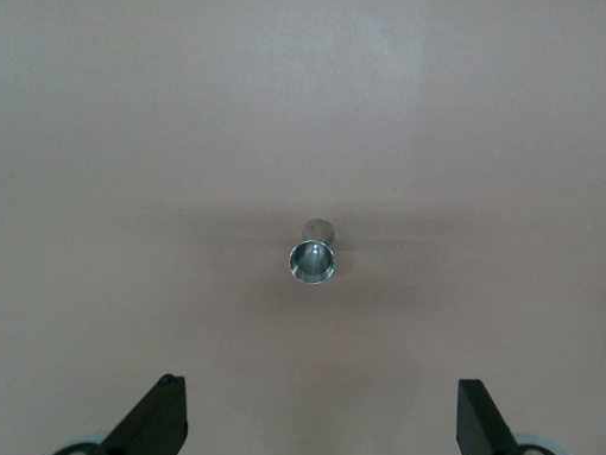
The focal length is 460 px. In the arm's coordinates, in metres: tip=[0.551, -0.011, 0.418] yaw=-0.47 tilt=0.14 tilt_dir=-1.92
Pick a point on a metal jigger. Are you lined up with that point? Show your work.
Metal jigger: at (314, 263)
Spot straight below the gripper: (339, 184)
Gap right in the image ≈ -0.028 m
Gap up in the image ≈ -0.068 m
Image right, in the arm's axes = (cos(yaw), sin(yaw)) = (cos(-0.47), sin(-0.47)) = (0.892, -0.453)
Image up, in the arm's axes = (-sin(yaw), cos(yaw)) = (0.453, 0.892)
Move = gap right × image right + gap up × image up = -0.028 × (0.892, -0.453) + (-0.068) × (0.453, 0.892) = (-0.056, -0.048) m
Target = tip + move = (0.551, -0.011) + (-0.056, -0.048) = (0.495, -0.059) m
Length of the move = √((-0.056)² + (-0.048)²) = 0.074 m
Lined up (within 0.02 m)? 0.074 ≥ 0.02, so no
